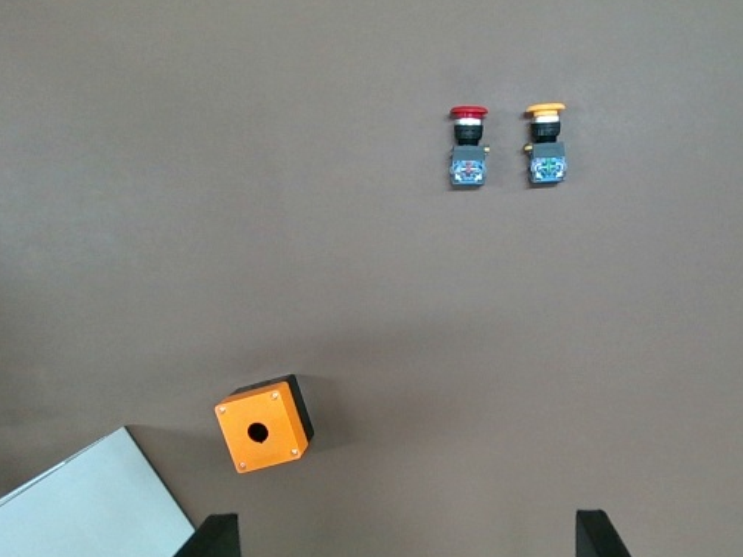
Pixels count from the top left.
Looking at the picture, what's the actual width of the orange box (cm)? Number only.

8.6

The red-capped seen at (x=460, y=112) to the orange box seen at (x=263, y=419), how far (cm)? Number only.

37.0

